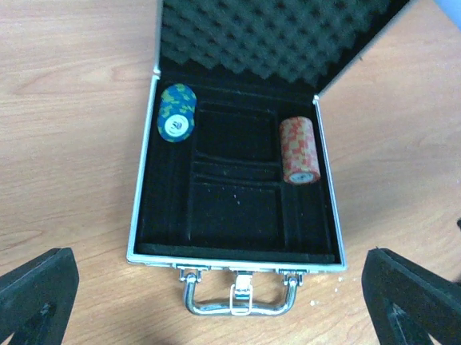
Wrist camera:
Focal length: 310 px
gap between jaw tips and the metal handle located at (240, 291)? The gap is 20 centimetres.
the foam-lined lid located at (287, 25) less than 50 centimetres from the end effector fingertips
Yes or no? yes
Which side of the fingers is the case located at (258, 35) on, and how far over? 4 centimetres right, approximately.
In the wrist camera image, does the gripper need to move up or down to point straight at the case located at (258, 35)? Shift up, then it points at the case located at (258, 35).
Tell me how far into the scene the case located at (258, 35) sits, measured from the camera. I'd say 31 centimetres.
